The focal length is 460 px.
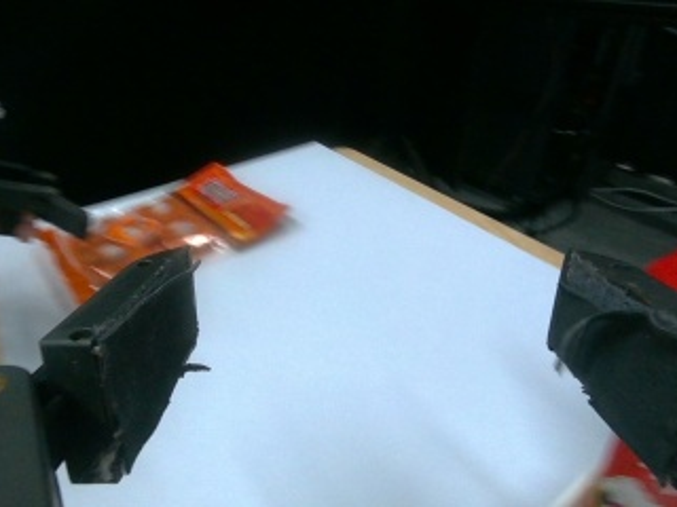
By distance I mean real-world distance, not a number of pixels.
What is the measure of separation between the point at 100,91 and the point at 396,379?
1112mm

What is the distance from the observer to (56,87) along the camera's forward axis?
1.07 m

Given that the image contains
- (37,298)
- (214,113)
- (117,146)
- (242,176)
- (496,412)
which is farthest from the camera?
(214,113)

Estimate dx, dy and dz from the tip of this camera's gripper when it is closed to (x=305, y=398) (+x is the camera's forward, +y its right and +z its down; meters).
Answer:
(0.245, -0.032, 0.106)

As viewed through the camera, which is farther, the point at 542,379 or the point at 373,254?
the point at 373,254

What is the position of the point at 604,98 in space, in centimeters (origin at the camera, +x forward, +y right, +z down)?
(144.7, 82.8, -48.6)

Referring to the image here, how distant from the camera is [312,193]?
2.072ft

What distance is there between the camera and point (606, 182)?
1.99 meters

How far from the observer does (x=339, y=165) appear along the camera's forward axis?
0.70m

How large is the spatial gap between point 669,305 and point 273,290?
0.41m

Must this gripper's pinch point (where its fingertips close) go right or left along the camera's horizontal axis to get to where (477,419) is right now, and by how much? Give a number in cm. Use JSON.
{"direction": "right", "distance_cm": 9.6}

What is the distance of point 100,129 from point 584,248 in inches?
61.72

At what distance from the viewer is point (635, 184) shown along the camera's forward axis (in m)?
1.97

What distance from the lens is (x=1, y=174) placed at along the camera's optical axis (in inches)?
13.52

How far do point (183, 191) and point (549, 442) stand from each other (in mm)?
515

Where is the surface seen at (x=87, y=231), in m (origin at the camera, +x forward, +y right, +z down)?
(0.357, -0.198, -0.018)

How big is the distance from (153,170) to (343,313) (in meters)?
1.05

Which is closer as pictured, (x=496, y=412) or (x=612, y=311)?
(x=612, y=311)

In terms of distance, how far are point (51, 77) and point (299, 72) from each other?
0.69 m

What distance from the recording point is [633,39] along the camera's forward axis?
1.32 meters

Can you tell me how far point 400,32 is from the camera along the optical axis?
59.68 inches

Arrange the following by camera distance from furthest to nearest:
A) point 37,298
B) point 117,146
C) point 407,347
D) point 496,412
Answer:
point 117,146, point 37,298, point 407,347, point 496,412

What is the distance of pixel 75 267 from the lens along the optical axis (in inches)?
18.43

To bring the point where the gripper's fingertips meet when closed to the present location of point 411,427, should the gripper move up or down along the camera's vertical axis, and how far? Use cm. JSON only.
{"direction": "down", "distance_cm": 12.0}

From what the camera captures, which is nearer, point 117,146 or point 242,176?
point 242,176

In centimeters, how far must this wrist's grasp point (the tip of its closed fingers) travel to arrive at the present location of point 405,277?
37.3

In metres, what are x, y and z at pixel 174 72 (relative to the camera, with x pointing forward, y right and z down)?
(1.210, -0.438, -0.483)
